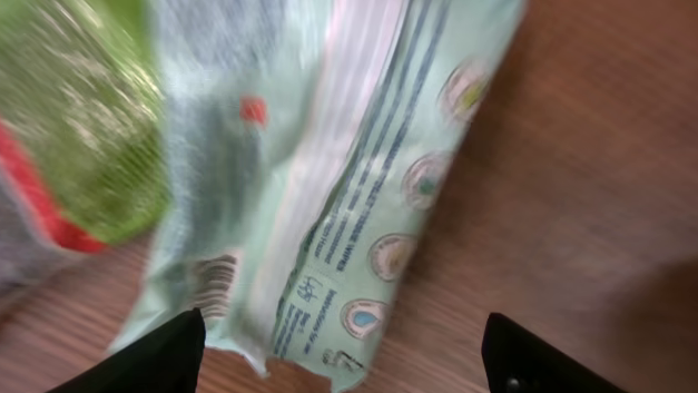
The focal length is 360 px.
Input: depth check: pixel (x=99, y=303) beyond pixel (x=505, y=322)? Write 1 for yes and 0 for no.
Output: 1
Input: As seen in the photo, which lies farther from the camera: pixel (x=106, y=28) or pixel (x=212, y=307)? Answer in a sentence.
Output: It's pixel (x=212, y=307).
Input: Is the gap between the camera and pixel (x=295, y=51) smaller than 6.1 centimetres? Write 1 for yes and 0 for no.
Output: 0
Input: Along the viewing direction, how far away is pixel (x=522, y=254) (centimetres)? Tell me briefly.
Output: Estimated at 11.3 centimetres.
Input: Tell me the distance between the camera and pixel (x=379, y=366). Use centimetres. Answer in a sentence.
Output: It's roughly 12.7 centimetres from the lens.
Input: Distance of pixel (x=522, y=254) relative to pixel (x=295, y=51) (centimetres)? Tell me briefly.
Output: 8.9 centimetres or so.
Input: how far pixel (x=379, y=366) from pixel (x=106, y=28)
Use centimetres. Tell me briefly.
Output: approx 13.2 centimetres
